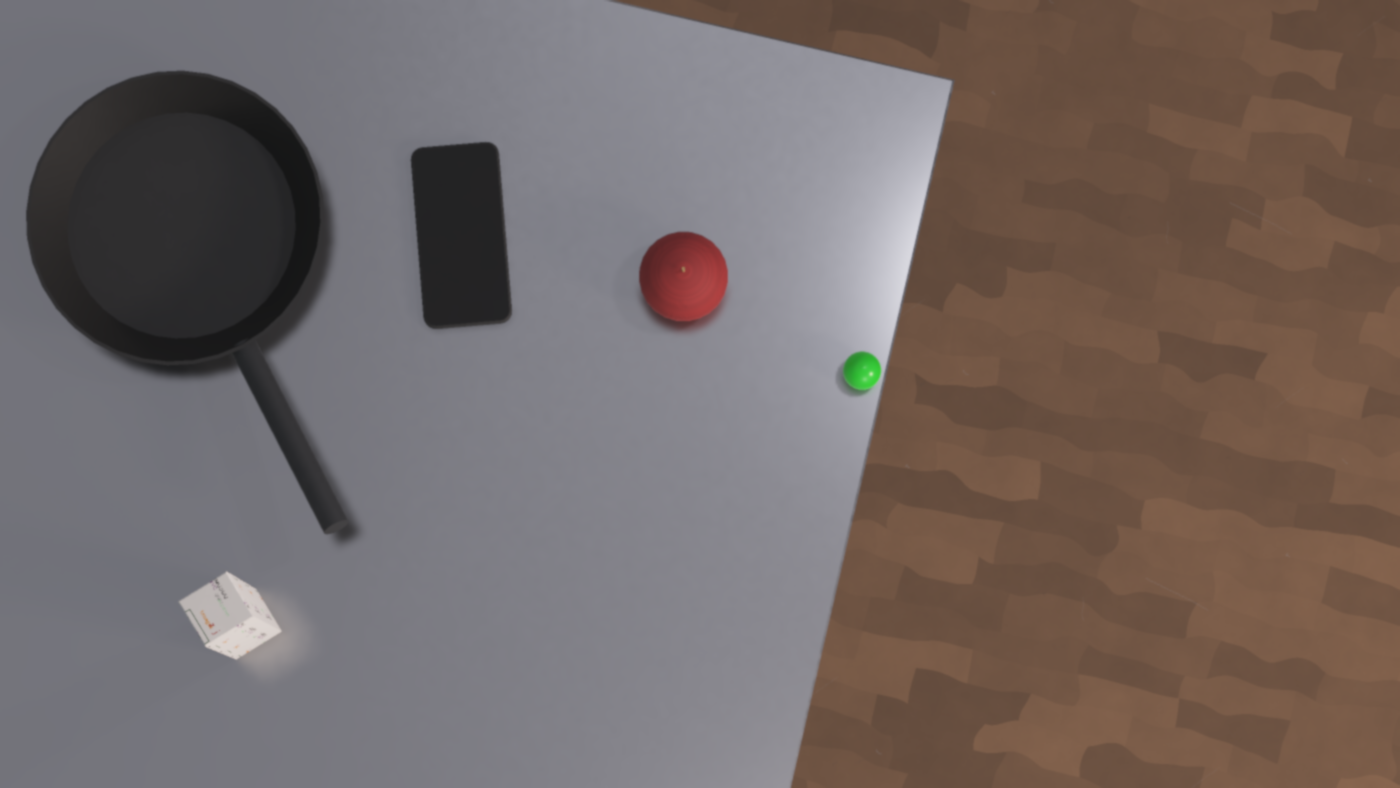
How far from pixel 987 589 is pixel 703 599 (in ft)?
2.37

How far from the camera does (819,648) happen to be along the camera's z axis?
3.23 m

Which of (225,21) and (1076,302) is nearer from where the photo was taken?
(225,21)

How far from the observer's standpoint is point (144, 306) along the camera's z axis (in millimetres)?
3250

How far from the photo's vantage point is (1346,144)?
3946mm

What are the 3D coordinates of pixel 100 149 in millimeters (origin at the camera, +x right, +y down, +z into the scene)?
(-489, -200, 3265)

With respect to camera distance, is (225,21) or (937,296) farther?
(937,296)

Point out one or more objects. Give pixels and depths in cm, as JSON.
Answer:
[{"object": "pan", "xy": [183, 234], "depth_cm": 325.7}, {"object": "box", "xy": [229, 616], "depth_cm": 301.8}]

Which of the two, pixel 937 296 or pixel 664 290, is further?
pixel 937 296

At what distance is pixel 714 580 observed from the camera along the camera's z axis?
3.23 meters

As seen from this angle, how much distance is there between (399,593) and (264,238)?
0.31 meters

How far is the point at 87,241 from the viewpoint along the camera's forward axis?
10.683 feet

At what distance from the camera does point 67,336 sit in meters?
3.25

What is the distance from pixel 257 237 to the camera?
325.7 cm

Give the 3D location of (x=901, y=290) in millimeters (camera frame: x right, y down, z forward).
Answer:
(164, -84, 3258)

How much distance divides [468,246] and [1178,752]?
101.8 centimetres

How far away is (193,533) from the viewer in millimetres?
3234

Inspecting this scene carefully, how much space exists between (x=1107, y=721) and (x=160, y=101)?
1182mm
